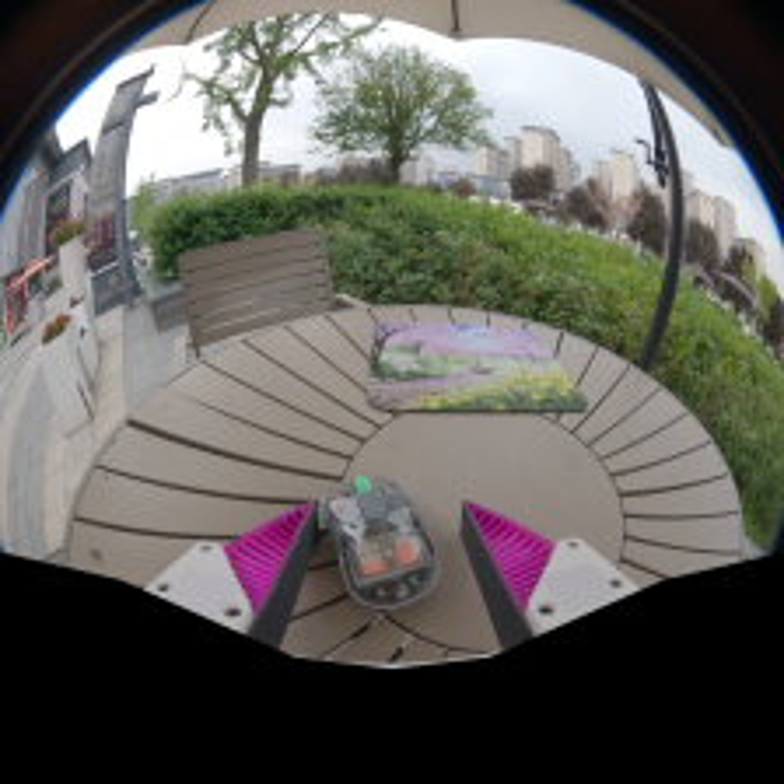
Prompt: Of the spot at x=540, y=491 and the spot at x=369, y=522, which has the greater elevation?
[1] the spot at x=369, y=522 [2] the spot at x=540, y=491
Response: 1

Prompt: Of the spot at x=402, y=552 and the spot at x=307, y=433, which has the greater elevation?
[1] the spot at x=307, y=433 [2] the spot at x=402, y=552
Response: 2

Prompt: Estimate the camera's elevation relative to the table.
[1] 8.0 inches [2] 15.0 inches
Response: 1

